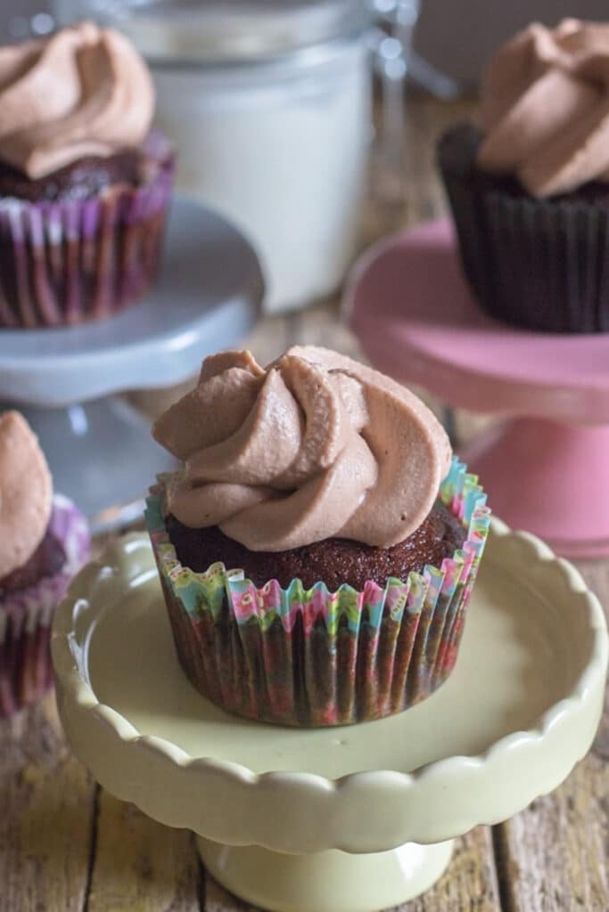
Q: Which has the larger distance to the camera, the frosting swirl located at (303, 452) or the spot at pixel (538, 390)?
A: the spot at pixel (538, 390)
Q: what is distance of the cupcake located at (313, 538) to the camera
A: 16 in
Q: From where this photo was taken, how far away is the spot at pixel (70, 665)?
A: 17 in
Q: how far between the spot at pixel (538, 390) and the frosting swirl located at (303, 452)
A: 5 in
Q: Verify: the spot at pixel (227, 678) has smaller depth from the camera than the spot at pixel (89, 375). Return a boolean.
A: true
